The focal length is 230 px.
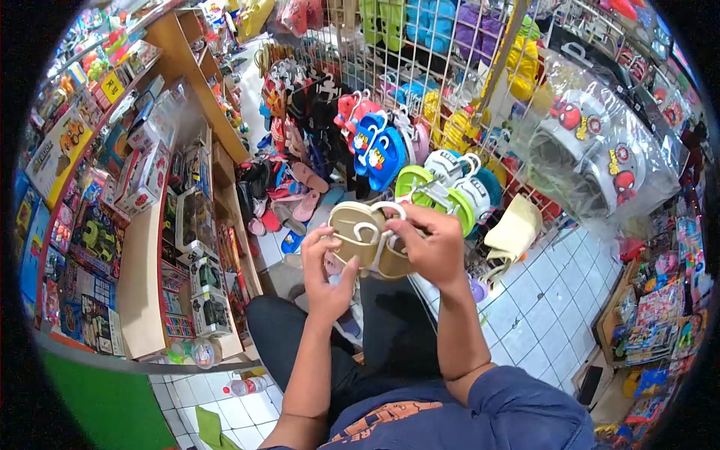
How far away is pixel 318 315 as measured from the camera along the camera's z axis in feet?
1.09

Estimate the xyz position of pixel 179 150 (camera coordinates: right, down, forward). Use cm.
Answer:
(-91.9, -34.2, 80.0)

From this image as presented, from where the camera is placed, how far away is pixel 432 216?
26.3 cm

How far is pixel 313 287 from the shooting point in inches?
13.02

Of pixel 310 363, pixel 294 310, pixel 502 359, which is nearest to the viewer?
pixel 310 363

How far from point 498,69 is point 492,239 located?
328 mm

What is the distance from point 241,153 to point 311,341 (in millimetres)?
1486

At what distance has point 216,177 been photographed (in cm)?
121.2

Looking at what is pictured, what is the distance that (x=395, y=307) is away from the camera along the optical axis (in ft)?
1.77

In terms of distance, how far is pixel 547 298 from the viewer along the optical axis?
0.99m

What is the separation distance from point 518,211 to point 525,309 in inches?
37.47

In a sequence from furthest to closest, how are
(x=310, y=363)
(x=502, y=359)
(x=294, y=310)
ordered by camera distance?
(x=502, y=359)
(x=294, y=310)
(x=310, y=363)

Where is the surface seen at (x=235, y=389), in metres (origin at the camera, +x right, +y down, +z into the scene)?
(-0.618, 0.781, 0.716)

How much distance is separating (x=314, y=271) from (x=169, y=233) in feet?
2.27

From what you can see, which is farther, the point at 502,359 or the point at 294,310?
the point at 502,359

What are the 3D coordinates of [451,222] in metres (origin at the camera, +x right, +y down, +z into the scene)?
(0.097, 0.001, 0.257)

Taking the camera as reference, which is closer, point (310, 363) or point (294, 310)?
point (310, 363)

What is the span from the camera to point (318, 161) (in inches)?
44.31

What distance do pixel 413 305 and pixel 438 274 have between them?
0.997 feet

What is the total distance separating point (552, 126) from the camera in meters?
0.20

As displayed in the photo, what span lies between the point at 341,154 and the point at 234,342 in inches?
37.53

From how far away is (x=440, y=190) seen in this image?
44.1 cm
